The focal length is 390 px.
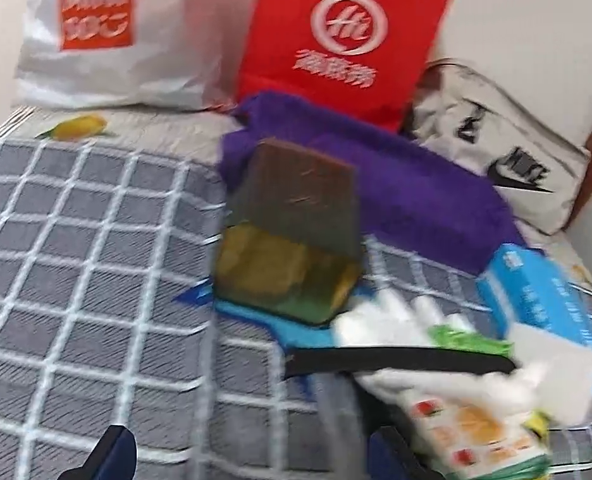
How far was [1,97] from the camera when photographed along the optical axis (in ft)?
1.657

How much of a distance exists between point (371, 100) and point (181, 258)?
36.4 centimetres

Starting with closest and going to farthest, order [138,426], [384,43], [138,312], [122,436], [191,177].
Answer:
[122,436]
[138,426]
[138,312]
[191,177]
[384,43]

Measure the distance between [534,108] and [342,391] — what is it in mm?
561

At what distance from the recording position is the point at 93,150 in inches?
11.50

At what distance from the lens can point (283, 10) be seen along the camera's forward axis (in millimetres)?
418

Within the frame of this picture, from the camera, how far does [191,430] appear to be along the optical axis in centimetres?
15.4

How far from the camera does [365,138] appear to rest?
493 millimetres

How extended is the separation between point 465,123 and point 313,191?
1.246 feet

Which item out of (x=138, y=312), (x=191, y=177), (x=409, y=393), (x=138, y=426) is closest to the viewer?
(x=138, y=426)

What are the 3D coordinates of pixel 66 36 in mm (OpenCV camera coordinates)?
(-228, -236, 322)

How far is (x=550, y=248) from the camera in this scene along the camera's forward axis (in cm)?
53.1

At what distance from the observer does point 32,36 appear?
31.9cm

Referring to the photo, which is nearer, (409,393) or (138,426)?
(138,426)

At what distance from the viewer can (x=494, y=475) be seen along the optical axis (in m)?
0.129

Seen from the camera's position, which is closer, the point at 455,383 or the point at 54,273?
the point at 455,383

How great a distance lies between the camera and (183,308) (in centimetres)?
21.9

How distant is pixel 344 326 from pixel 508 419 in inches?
4.32

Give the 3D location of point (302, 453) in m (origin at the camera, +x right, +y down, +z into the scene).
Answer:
(0.005, 0.104, 0.171)

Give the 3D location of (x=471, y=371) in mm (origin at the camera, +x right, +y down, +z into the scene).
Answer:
(91, 62, 175)

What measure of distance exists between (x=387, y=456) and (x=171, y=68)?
0.422m

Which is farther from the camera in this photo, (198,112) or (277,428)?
(198,112)

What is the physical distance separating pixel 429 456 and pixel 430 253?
0.745ft
